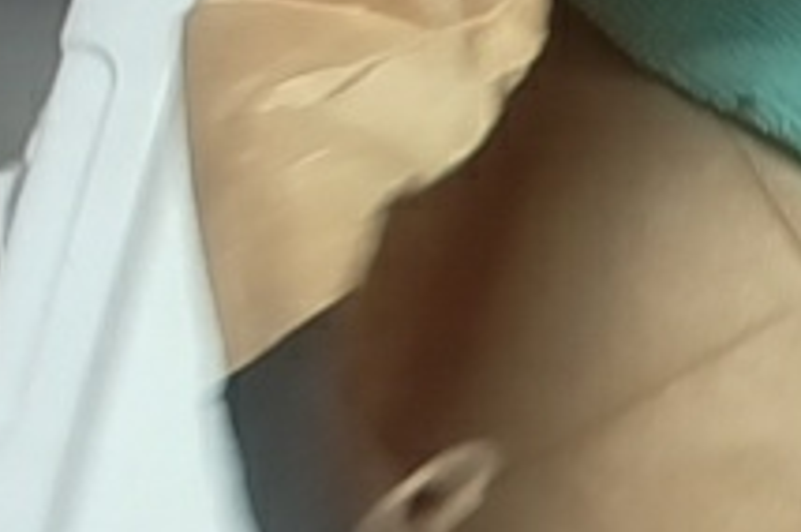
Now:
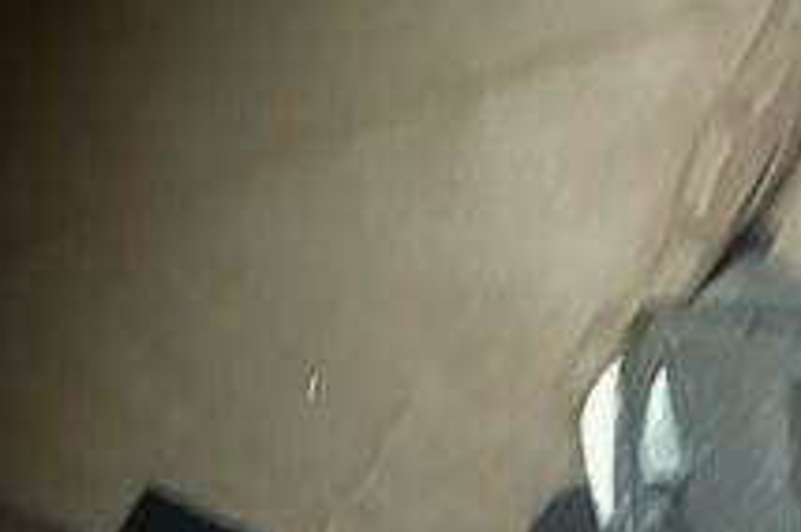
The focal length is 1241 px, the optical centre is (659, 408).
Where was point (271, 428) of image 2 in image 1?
out of view
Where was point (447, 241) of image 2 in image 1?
[724, 431]
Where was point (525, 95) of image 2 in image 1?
[747, 349]
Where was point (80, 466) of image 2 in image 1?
out of view
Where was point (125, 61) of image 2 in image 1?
[522, 378]
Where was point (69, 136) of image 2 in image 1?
[497, 424]
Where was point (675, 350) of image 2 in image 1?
out of view
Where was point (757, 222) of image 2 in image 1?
out of view
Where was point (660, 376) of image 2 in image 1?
out of view
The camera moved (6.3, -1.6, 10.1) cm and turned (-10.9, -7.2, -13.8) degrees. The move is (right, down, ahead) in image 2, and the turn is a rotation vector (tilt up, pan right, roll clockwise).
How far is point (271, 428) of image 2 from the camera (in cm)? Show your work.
In image 1: out of view, so can't triangulate
Depth by eye ≈ 12.0 cm
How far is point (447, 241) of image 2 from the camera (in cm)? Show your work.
In image 1: (724, 431)
Lens distortion: small
With the camera's turn undone = (724, 431) rotated by (10.9, 7.2, 13.8) degrees = (904, 228)
Parallax in x = 904 − 447 = 457 px
Pixels from centre = 904 − 659 = 245 px
Depth = (focal length × move right − pixels from centre × move ahead) ÷ parallax = (1241 × 6.3 − 245 × 10.1) ÷ 457 = (7818.3 − 2474.5) ÷ 457 = 5343.8 ÷ 457 = 11.7 cm
